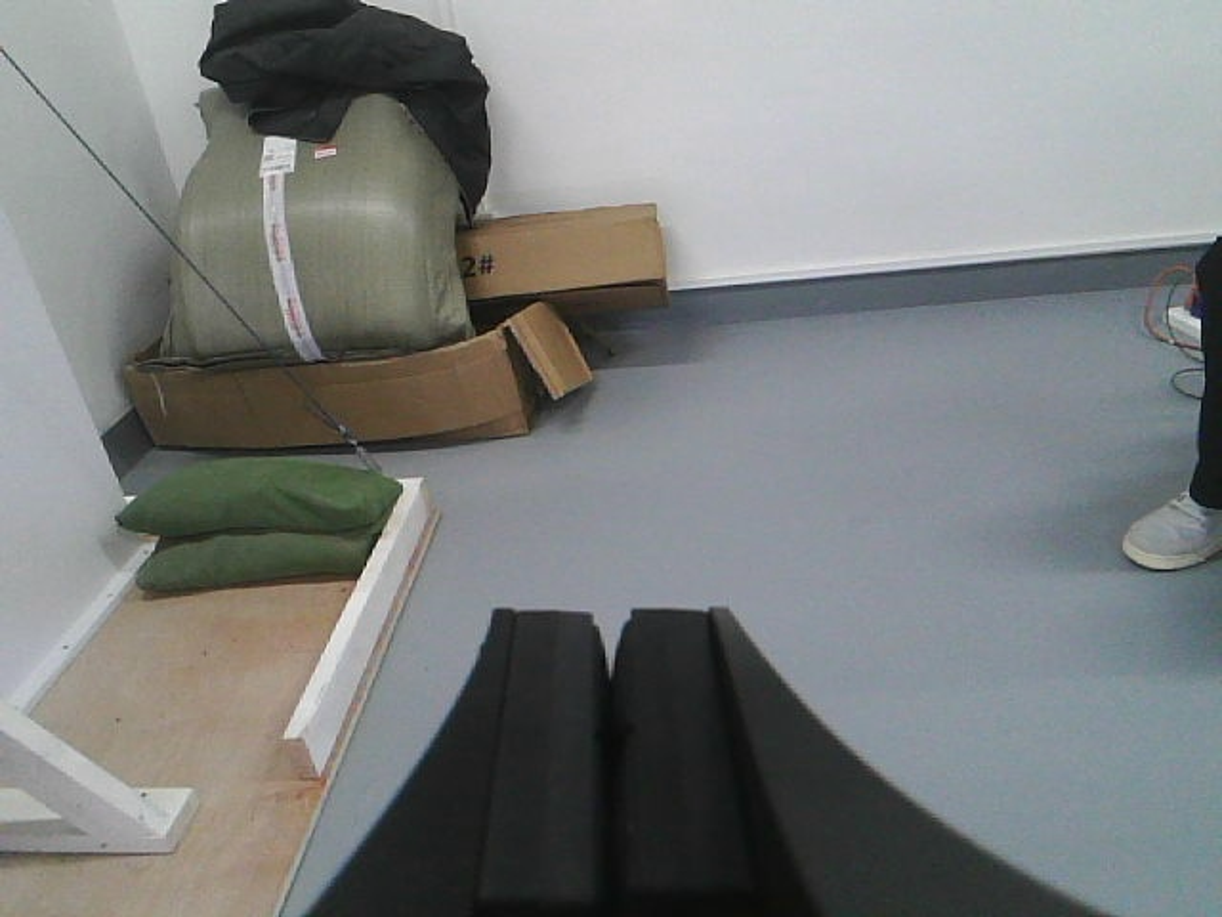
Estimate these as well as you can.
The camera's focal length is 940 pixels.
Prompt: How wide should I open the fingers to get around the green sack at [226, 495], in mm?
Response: 133mm

